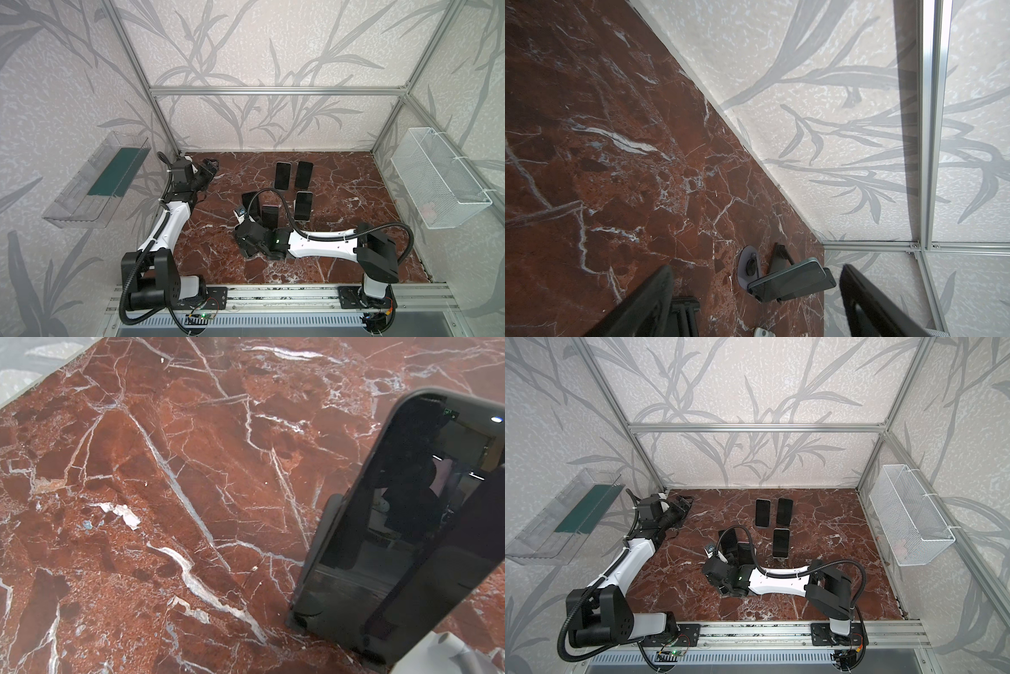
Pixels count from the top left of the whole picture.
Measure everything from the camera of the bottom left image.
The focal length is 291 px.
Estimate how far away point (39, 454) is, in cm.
31.0
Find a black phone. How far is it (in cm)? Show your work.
Pixel: (440, 533)
Endpoints: (370, 453), (487, 575)
Span in pixels = √((487 − 370)² + (575 − 453)²) = 169 px
Actual span ≈ 7.7 cm
Distance from the camera = focal length × actual span / span in pixels = 291 × 7.7 / 169 = 13.3 cm
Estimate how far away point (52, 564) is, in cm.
25.5
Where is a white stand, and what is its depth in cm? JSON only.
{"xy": [440, 671], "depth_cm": 20.2}
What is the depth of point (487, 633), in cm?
21.6
